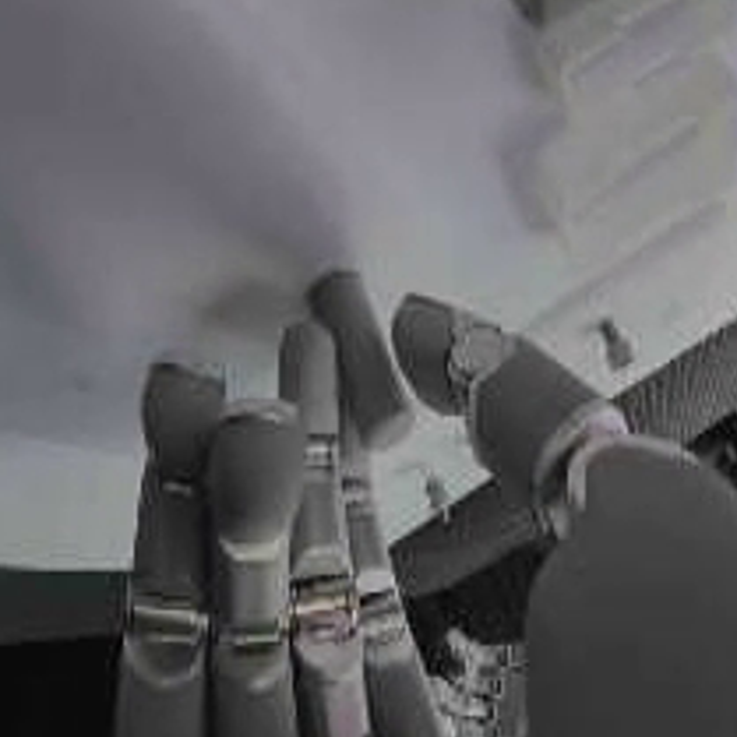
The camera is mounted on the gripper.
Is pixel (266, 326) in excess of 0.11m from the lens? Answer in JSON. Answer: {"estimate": true}
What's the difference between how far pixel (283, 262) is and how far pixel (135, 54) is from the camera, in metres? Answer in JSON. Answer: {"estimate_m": 0.051}
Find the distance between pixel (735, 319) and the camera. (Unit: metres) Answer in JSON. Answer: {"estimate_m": 0.299}
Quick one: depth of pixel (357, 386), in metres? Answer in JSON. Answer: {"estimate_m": 0.120}
